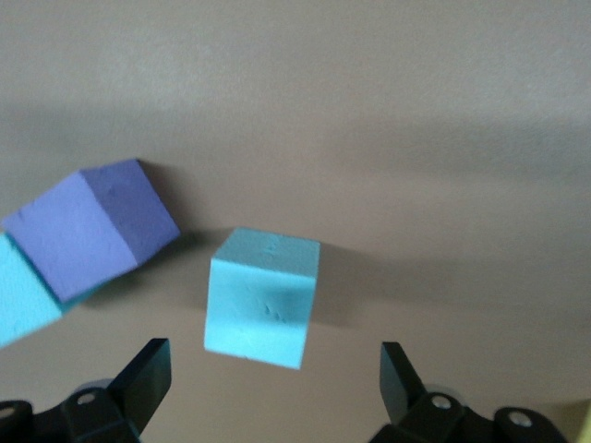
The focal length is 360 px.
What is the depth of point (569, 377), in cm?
26.1
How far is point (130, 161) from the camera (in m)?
0.234
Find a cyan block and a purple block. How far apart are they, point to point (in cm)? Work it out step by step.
Cyan block: at (263, 297), depth ≈ 19.8 cm
Purple block: at (93, 226), depth ≈ 19.5 cm
Gap across the image ≈ 10.1 cm
Depth gap = 19.8 − 19.5 = 0.3 cm
Total distance = √(gap across the image² + depth gap²) = √(10.1² + 0.3²) = 10.1 cm
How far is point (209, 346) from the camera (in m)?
0.212
